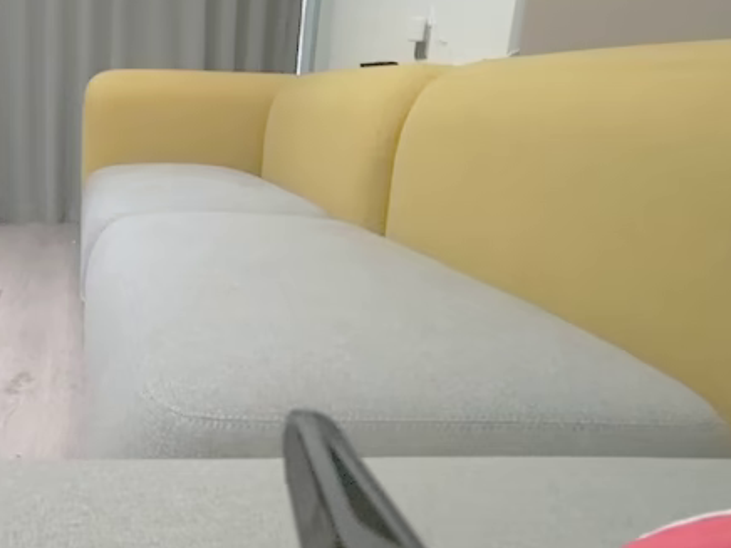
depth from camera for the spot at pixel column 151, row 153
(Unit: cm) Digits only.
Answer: 287
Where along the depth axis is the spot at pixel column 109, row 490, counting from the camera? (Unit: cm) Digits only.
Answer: 43
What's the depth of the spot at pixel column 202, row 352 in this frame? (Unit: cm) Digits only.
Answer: 77
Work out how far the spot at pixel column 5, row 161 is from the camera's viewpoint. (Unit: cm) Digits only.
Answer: 348
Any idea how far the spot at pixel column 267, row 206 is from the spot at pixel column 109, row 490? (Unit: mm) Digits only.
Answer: 1459
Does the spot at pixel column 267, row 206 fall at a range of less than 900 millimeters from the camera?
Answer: No
